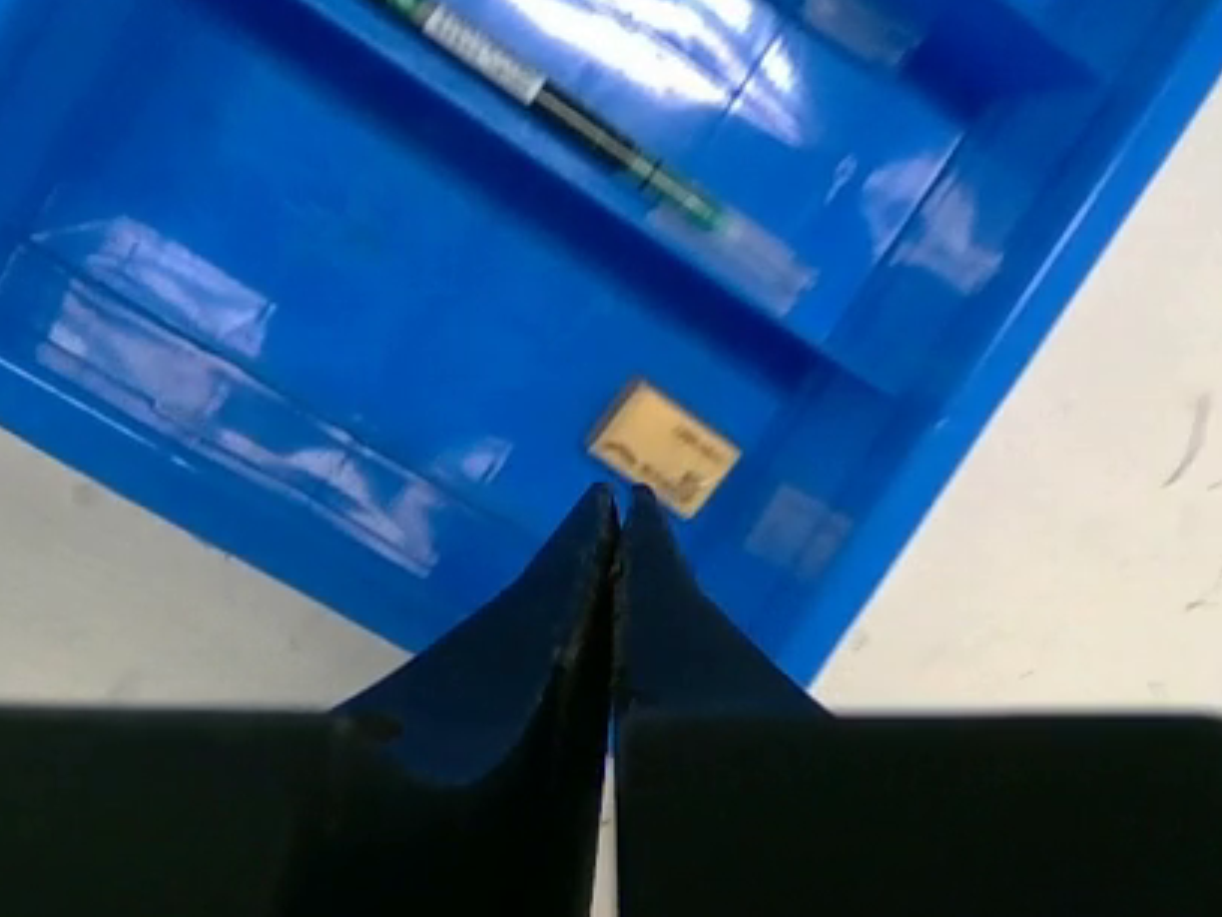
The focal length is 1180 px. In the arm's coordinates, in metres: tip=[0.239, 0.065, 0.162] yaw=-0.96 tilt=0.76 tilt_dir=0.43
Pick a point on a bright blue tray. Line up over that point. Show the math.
Bright blue tray: pixel (160, 199)
Going straight down, the gripper lands at: (542, 360)
Error right in the picture ~ -0.090 m
Error up in the picture ~ 0.039 m
Picture right, in the arm's axes = (cos(yaw), sin(yaw)) = (cos(-0.96), sin(-0.96)) = (0.574, -0.819)
Picture up, in the arm's axes = (-sin(yaw), cos(yaw)) = (0.819, 0.574)
Move = error right * picture right + error up * picture up = -0.090 * (0.574, -0.819) + 0.039 * (0.819, 0.574) = (-0.020, 0.096) m
Target = tip + move = (0.239, 0.065) + (-0.020, 0.096) = (0.219, 0.161) m
Distance to move = sqrt((-0.020)**2 + 0.096**2) = 0.098 m
Lined up before the move (within 0.02 m)? 0.098 >= 0.02, so no
